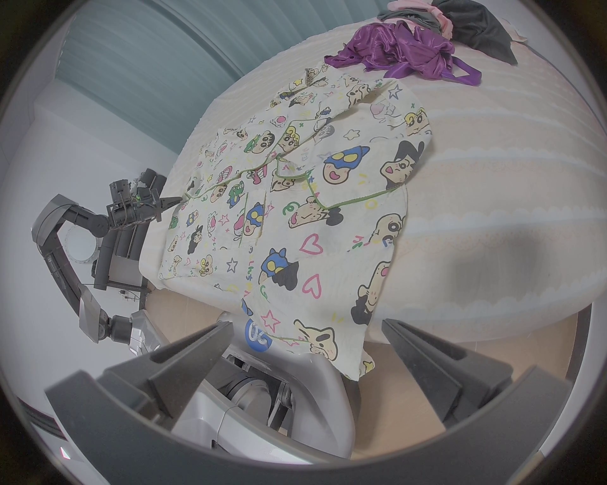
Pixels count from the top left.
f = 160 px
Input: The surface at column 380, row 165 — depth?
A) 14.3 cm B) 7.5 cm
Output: A)
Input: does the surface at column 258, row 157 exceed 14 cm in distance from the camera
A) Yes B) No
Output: A)
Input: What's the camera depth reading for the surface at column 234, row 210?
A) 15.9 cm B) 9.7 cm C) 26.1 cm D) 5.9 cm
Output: C)
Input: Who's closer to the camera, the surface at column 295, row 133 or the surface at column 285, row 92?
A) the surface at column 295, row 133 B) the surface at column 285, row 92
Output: A)
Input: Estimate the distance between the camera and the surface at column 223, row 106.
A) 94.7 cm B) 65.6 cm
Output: B)
